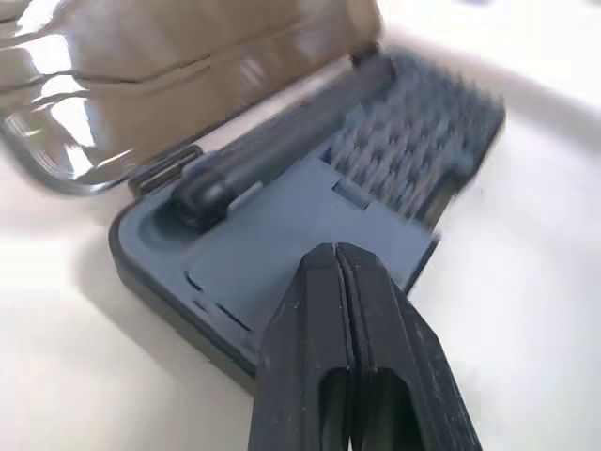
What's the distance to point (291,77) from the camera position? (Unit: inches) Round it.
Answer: 7
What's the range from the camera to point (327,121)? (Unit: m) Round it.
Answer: 0.15
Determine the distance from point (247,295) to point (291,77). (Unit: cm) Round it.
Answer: 12
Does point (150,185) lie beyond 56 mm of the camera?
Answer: Yes
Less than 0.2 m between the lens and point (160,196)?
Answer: Yes
